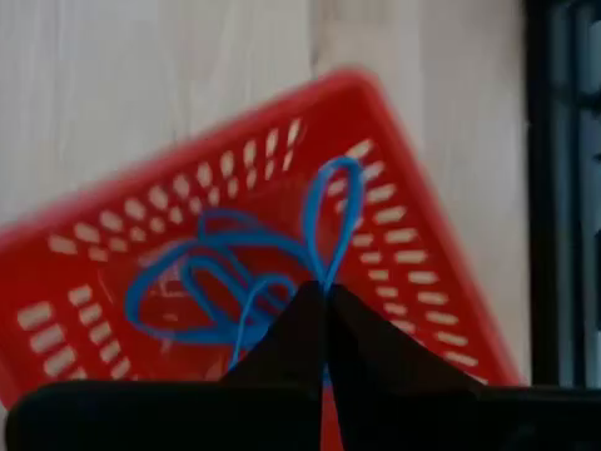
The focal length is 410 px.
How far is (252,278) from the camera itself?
156 millimetres

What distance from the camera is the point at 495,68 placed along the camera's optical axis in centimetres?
18.8

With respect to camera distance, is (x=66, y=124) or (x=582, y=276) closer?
(x=66, y=124)

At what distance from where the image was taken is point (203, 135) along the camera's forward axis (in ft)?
0.519

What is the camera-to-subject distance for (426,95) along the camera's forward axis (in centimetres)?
18.0

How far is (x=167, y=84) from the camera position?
15.5 centimetres

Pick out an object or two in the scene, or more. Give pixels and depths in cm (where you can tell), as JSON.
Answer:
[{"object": "blue clip", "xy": [322, 213], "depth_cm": 16.4}, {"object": "red basket", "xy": [403, 213]}]

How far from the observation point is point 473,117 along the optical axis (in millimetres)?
186

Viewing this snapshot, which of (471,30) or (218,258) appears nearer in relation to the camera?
(218,258)

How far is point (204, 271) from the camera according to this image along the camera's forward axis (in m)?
0.154

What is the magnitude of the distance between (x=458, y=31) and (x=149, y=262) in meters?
0.167

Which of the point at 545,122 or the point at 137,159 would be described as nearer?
the point at 137,159

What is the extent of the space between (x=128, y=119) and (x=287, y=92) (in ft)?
0.209

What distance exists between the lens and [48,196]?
0.477 feet

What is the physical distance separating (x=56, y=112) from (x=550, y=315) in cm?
22.7

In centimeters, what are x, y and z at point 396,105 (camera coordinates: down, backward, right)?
(-5.1, -17.7, 4.1)

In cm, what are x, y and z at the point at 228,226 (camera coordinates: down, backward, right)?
(0.0, -15.5, -2.8)

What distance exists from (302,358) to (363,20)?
15.6 cm
